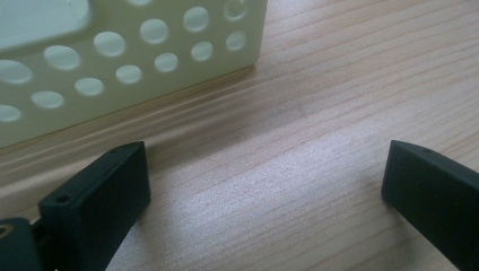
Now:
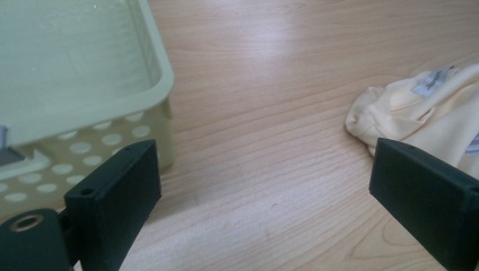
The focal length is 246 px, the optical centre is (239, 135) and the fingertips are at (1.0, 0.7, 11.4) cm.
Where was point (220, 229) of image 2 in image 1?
[346, 147]
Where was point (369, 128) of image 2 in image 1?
out of view
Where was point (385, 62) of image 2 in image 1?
out of view
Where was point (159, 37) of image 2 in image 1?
out of view
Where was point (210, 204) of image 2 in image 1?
[322, 116]
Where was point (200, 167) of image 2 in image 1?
[297, 68]
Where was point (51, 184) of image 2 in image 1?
[94, 80]
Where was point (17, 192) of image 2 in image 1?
[47, 90]
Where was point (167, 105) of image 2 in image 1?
out of view
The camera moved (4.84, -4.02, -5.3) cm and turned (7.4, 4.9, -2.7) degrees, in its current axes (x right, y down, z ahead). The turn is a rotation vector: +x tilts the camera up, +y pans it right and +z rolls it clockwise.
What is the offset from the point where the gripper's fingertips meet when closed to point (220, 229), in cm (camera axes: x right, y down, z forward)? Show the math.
In image 1: (346, 147)
Lens distortion: small
With the camera's turn undone = (346, 147) rotated by (-7.4, -4.9, 2.7) degrees = (322, 183)
Disparity in x = 322 - 220 = 102 px
Pixels from centre = 322 - 239 = 83 px
Depth = (focal length * move right - pixels from centre * move ahead) / disparity = (246 * 4.84 - 83 * (-5.3)) / 102 = (1190.64 - (-439.9)) / 102 = 1630.54 / 102 = 16.0 cm
Right of the camera = (x - centre x) * depth / focal length = (220 - 239) * 16.0 / 246 = -1.2 cm
Down from the camera = (y - centre y) * depth / focal length = (229 - 135) * 16.0 / 246 = 6.1 cm
Offset = (right, down, depth) - fingertips = (-1.2, 6.1, 16.0) - (1.0, 0.7, 11.4) = (-2.2, 5.4, 4.6) cm
Between the fingers? no
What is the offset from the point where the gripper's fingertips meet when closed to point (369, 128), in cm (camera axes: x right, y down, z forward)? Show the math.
In image 1: out of view, so can't triangulate
Depth: about 19.5 cm
Right of the camera = (x - centre x) * depth / focal length = (369 - 239) * 19.5 / 246 = 10.3 cm
Down from the camera = (y - centre y) * depth / focal length = (128 - 135) * 19.5 / 246 = -0.6 cm
Offset = (right, down, depth) - fingertips = (10.3, -0.6, 19.5) - (1.0, 0.7, 11.4) = (9.3, -1.3, 8.1) cm
Between the fingers? no
